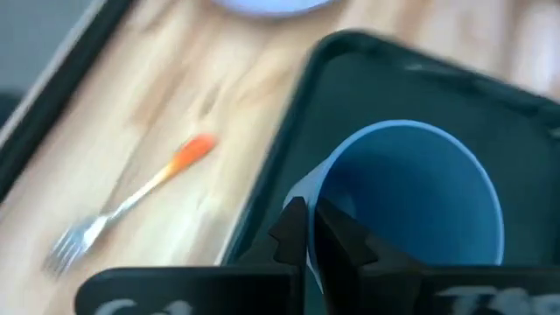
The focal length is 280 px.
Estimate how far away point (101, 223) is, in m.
0.290
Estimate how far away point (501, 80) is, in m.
0.364
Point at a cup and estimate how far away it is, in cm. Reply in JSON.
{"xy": [401, 176], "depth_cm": 14.3}
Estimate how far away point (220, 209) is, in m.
0.302
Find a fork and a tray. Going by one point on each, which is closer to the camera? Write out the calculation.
Fork: pixel (76, 241), depth ≈ 28.3 cm
Tray: pixel (372, 82), depth ≈ 34.8 cm
Depths: 28.3 < 34.8
Closer: fork
